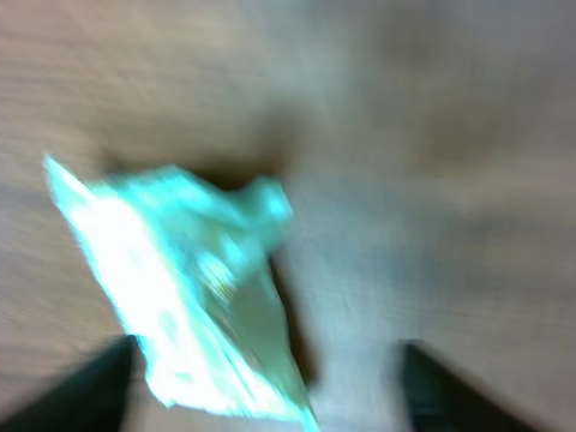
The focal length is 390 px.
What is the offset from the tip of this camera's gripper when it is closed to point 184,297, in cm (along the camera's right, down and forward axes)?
(-2.5, -1.1, 1.6)

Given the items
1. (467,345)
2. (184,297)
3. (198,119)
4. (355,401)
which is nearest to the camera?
(184,297)

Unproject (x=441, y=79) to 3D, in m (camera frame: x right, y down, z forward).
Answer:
(0.044, -0.039, 0.113)

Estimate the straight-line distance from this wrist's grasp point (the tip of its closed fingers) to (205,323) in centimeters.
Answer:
2.8

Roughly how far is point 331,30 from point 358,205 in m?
0.06

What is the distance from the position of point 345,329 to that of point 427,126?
0.282 feet

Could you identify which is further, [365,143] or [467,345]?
[467,345]

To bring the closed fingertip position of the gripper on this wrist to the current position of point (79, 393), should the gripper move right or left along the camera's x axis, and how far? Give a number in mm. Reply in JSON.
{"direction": "left", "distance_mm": 30}

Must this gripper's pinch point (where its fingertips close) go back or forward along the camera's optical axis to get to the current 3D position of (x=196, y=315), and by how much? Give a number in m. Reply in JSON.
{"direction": "forward", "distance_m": 0.018}

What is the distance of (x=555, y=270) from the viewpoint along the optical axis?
0.13 meters

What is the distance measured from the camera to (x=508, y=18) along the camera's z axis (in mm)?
104

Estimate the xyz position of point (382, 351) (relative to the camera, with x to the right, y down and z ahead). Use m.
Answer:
(0.038, 0.055, 0.162)

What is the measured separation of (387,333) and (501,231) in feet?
0.19

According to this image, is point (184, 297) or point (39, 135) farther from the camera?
point (39, 135)

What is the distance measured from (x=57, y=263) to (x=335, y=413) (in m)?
0.15

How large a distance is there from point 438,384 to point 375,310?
0.08m

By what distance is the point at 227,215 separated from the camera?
0.375 ft

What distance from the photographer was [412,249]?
13.9 centimetres

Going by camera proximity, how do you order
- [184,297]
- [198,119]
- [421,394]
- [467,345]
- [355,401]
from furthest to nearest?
1. [355,401]
2. [467,345]
3. [198,119]
4. [184,297]
5. [421,394]

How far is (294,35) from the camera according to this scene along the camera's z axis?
0.375 feet

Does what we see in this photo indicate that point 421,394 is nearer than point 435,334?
Yes

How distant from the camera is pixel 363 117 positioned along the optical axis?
0.399ft

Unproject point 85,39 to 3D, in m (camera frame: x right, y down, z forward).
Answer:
(-0.068, -0.059, 0.126)

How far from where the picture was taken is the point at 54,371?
0.21 metres

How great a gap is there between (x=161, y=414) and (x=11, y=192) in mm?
139

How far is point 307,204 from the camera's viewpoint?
0.454ft

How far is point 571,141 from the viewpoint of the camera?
0.11 m
